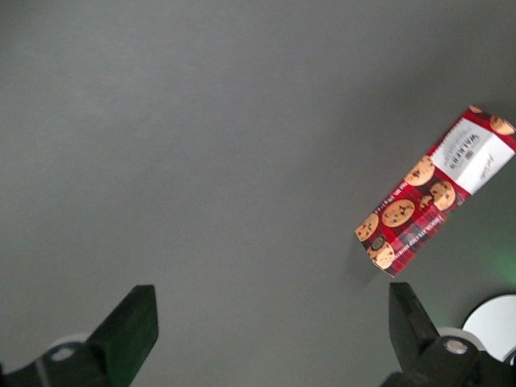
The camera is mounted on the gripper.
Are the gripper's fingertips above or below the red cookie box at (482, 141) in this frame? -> In the frame, the gripper's fingertips are below the red cookie box at (482, 141).
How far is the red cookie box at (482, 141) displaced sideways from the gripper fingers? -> That's 23.3 centimeters right.
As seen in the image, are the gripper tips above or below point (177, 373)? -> The gripper tips appear above point (177, 373) in the image.
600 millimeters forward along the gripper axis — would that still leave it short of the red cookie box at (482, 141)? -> No.
